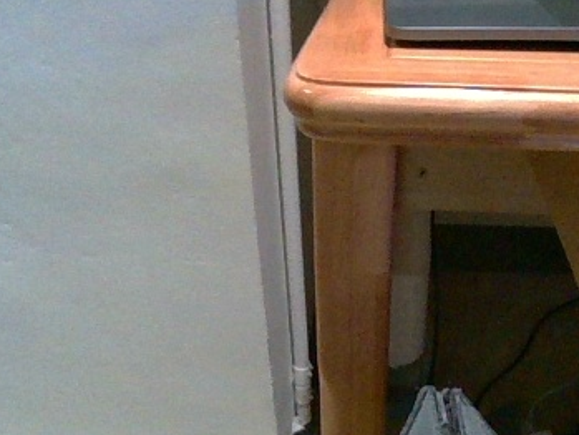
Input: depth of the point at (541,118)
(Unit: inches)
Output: 10.4 inches from the camera.
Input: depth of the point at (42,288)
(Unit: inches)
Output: 29.7 inches from the camera.
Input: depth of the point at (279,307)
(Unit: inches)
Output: 30.8 inches from the camera.
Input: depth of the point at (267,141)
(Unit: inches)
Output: 26.9 inches from the camera.
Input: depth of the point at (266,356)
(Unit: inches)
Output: 30.0 inches from the camera.
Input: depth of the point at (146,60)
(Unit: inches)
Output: 24.4 inches from the camera.
